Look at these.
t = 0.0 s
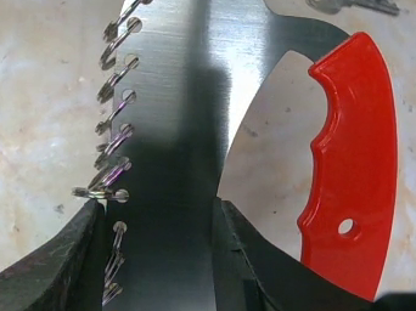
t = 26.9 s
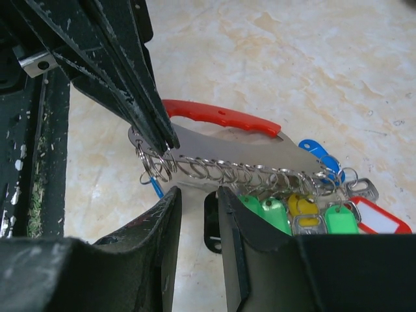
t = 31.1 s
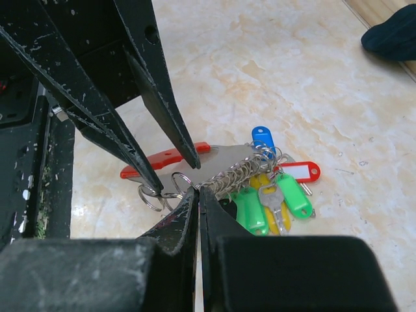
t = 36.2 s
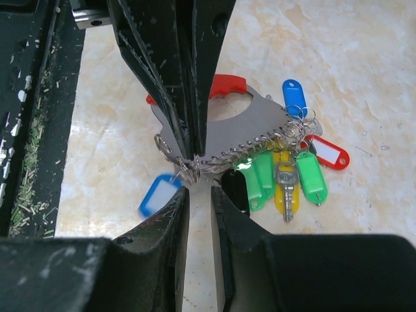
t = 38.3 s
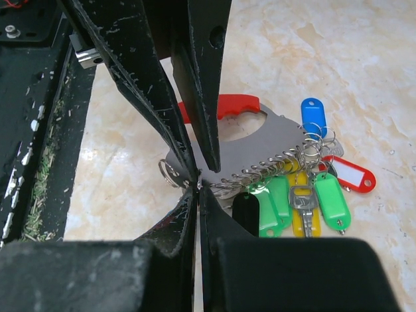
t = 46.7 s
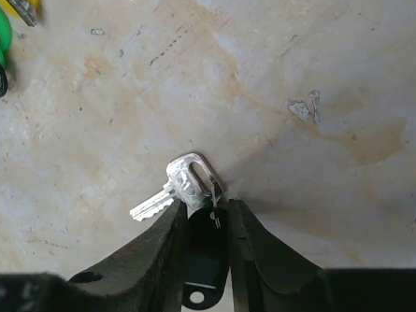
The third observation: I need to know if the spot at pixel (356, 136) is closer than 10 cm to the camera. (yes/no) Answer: no
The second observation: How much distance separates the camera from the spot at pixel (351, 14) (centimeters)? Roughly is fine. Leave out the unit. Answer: 31
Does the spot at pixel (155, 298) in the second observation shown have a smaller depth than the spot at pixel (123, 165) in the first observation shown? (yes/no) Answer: yes
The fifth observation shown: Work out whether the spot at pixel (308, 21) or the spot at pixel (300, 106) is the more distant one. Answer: spot at pixel (308, 21)
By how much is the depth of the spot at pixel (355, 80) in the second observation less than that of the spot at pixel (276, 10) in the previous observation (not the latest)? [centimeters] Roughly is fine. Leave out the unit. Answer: 7
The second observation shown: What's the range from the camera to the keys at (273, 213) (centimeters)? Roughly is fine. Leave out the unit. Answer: 19
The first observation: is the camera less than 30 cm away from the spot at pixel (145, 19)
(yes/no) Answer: yes
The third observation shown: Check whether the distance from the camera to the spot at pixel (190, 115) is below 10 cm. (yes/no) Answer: no
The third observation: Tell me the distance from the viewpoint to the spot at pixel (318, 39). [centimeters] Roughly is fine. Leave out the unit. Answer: 40
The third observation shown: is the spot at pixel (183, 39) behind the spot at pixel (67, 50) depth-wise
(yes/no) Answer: yes
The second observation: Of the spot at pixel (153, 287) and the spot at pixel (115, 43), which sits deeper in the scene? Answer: spot at pixel (115, 43)
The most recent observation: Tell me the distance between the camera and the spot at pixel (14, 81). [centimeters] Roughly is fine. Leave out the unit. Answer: 18
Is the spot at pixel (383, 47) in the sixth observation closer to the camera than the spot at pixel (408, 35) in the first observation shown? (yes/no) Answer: yes
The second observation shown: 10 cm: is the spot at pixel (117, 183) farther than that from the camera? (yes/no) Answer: yes
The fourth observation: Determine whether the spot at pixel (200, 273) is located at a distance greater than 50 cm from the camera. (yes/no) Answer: no
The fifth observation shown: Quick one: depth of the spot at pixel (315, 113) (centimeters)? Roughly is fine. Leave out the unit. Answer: 26
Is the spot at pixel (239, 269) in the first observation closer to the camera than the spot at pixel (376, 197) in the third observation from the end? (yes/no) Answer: yes
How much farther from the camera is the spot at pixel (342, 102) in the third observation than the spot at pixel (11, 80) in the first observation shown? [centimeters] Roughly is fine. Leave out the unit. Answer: 10
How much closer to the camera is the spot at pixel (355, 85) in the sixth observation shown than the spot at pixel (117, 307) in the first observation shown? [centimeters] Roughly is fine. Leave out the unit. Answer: 3
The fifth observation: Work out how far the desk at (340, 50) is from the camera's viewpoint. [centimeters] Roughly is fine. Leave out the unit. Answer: 30
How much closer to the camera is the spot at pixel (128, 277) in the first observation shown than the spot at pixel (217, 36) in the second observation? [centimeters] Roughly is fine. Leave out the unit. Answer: 16
